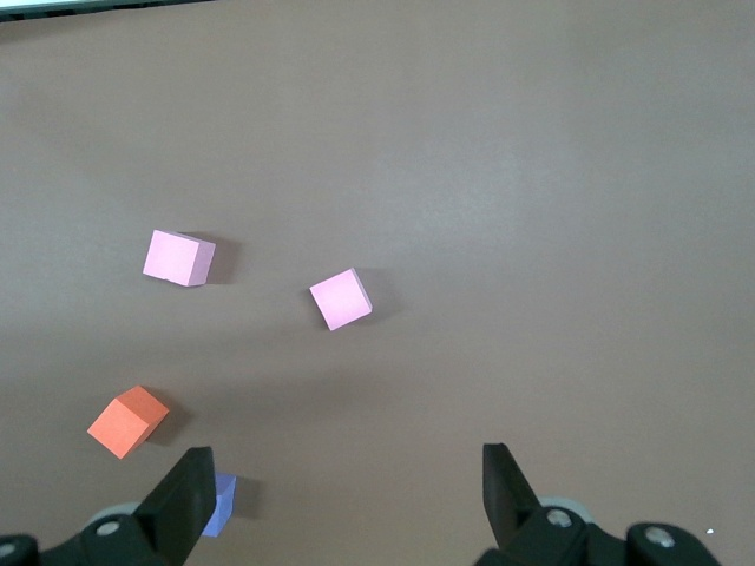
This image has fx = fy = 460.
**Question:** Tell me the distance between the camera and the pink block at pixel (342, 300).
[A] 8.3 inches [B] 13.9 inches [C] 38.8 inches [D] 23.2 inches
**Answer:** D

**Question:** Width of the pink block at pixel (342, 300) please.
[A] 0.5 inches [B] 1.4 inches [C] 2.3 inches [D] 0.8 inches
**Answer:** C

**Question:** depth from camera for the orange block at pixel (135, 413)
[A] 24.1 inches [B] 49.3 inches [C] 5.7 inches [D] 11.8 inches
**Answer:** A

